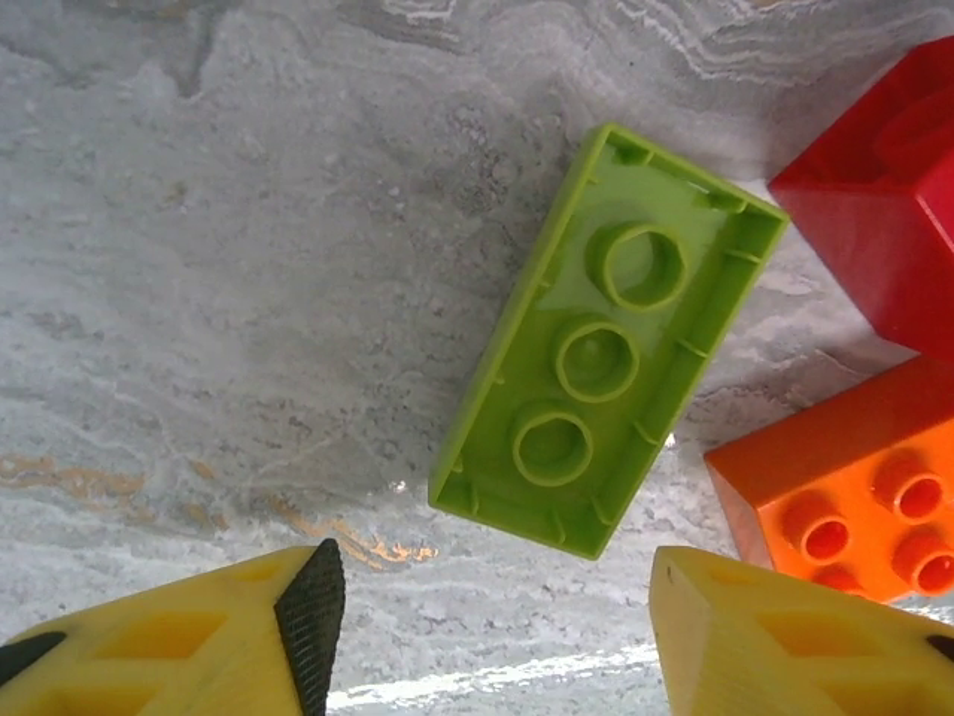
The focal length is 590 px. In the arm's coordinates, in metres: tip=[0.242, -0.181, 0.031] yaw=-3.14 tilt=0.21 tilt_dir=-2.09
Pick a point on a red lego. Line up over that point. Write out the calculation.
Red lego: at (869, 193)
Going straight down, the gripper lands at: (481, 515)
Gap right in the image ≈ 0.049 m
Gap up in the image ≈ 0.059 m
Image right, in the arm's axes = (cos(yaw), sin(yaw)) = (cos(-3.14), sin(-3.14)) = (-1.000, -0.002)
Image up, in the arm's axes = (-sin(yaw), cos(yaw)) = (0.002, -1.000)
Move = gap right × image right + gap up × image up = 0.049 × (-1.000, -0.002) + 0.059 × (0.002, -1.000) = (-0.049, -0.059) m
New position = tip + move = (0.242, -0.181) + (-0.049, -0.059) = (0.193, -0.240) m
Length of the move = √((-0.049)² + (-0.059)²) = 0.077 m
Lined up already (within 0.02 m)? 0.077 ≥ 0.02, so no
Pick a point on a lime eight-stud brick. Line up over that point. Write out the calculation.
Lime eight-stud brick: at (650, 252)
Going straight down, the gripper lands at: (481, 515)
Gap right in the image ≈ 0.026 m
Gap up in the image ≈ 0.050 m
Image right, in the arm's axes = (cos(yaw), sin(yaw)) = (cos(-3.14), sin(-3.14)) = (-1.000, -0.002)
Image up, in the arm's axes = (-sin(yaw), cos(yaw)) = (0.002, -1.000)
Move = gap right × image right + gap up × image up = 0.026 × (-1.000, -0.002) + 0.050 × (0.002, -1.000) = (-0.026, -0.050) m
New position = tip + move = (0.242, -0.181) + (-0.026, -0.050) = (0.216, -0.231) m
Length of the move = √((-0.026)² + (-0.050)²) = 0.056 m
Lined up already (within 0.02 m)? 0.056 ≥ 0.02, so no
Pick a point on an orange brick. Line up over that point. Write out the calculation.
Orange brick: at (836, 495)
Going straight down, the gripper lands at: (481, 515)
Gap right in the image ≈ 0.057 m
Gap up in the image ≈ 0.011 m
Image right, in the arm's axes = (cos(yaw), sin(yaw)) = (cos(-3.14), sin(-3.14)) = (-1.000, -0.002)
Image up, in the arm's axes = (-sin(yaw), cos(yaw)) = (0.002, -1.000)
Move = gap right × image right + gap up × image up = 0.057 × (-1.000, -0.002) + 0.011 × (0.002, -1.000) = (-0.057, -0.011) m
New position = tip + move = (0.242, -0.181) + (-0.057, -0.011) = (0.185, -0.192) m
Length of the move = √((-0.057)² + (-0.011)²) = 0.058 m
Lined up already (within 0.02 m)? 0.058 ≥ 0.02, so no
